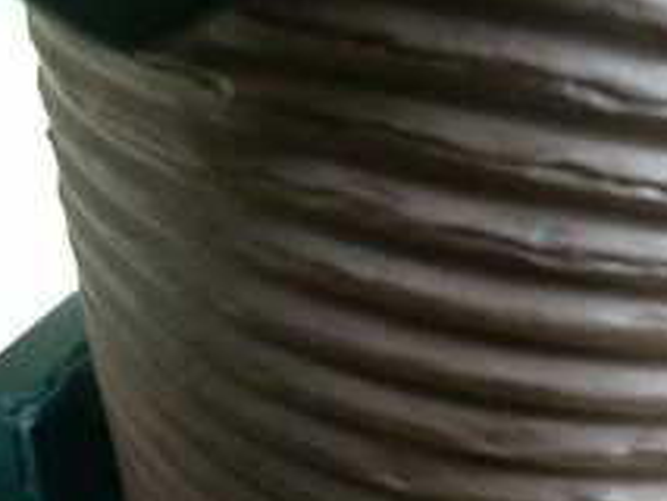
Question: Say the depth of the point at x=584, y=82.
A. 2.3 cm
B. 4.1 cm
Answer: B. 4.1 cm

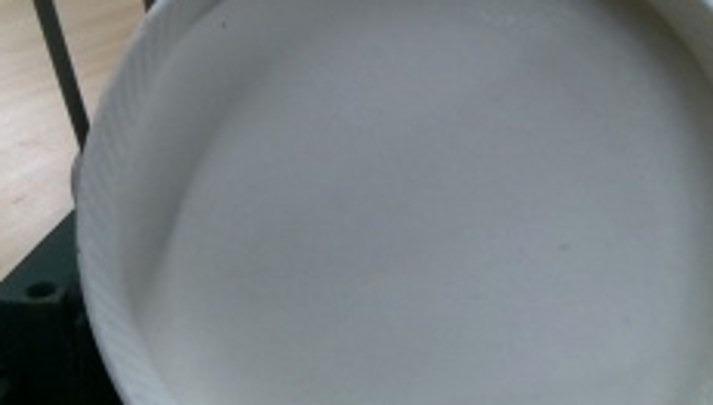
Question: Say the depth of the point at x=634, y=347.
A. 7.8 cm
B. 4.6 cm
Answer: A. 7.8 cm

